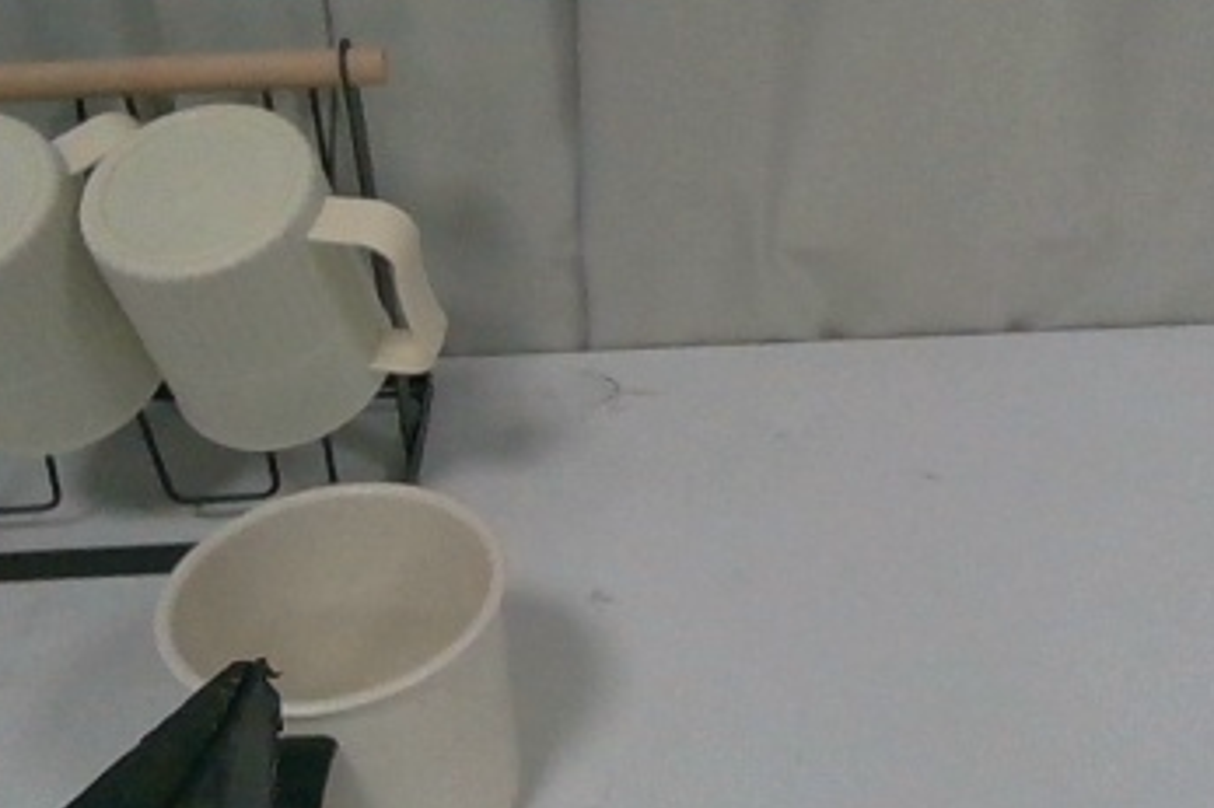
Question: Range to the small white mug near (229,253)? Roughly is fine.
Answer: 42 centimetres.

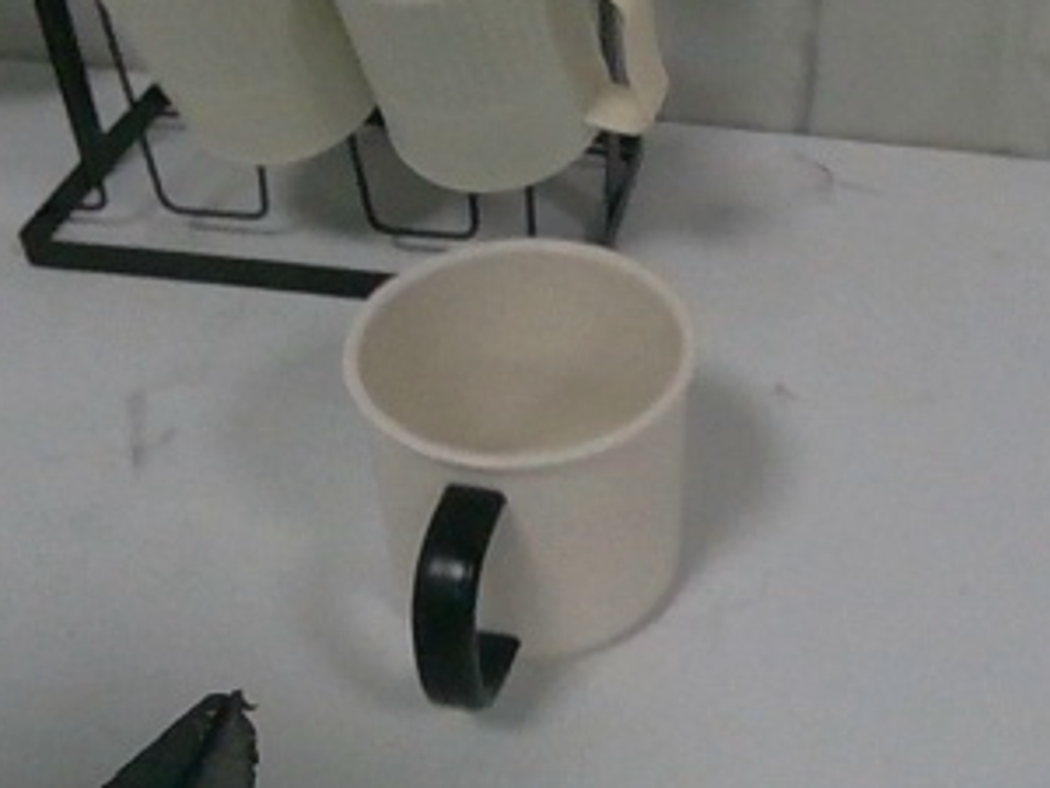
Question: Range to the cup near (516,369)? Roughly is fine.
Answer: 43 centimetres.

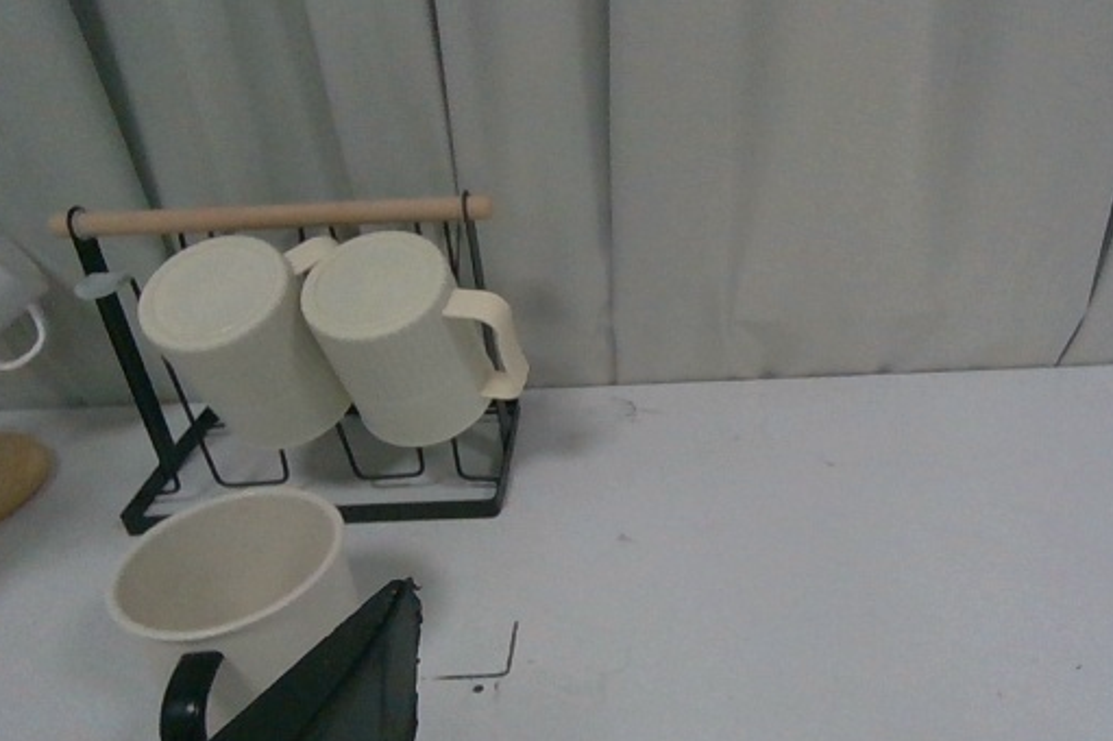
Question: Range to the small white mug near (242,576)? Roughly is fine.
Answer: 40 centimetres.

